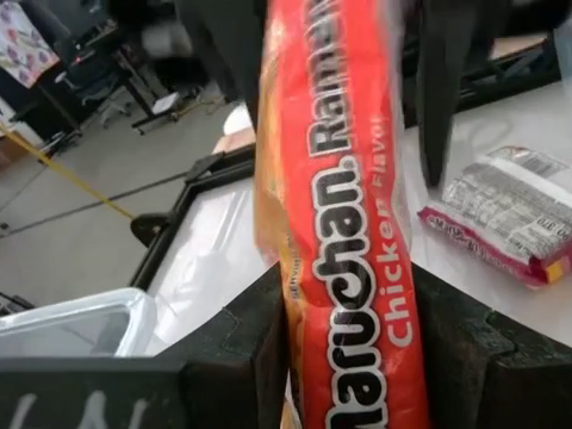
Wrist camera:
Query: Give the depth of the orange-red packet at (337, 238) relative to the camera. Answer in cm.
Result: 8 cm
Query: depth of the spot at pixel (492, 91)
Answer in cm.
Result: 44 cm
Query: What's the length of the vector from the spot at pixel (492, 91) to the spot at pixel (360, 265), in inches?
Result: 18 in
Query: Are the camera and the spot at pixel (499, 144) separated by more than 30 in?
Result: no
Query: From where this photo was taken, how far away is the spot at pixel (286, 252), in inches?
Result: 3 in
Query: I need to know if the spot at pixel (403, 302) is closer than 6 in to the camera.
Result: yes
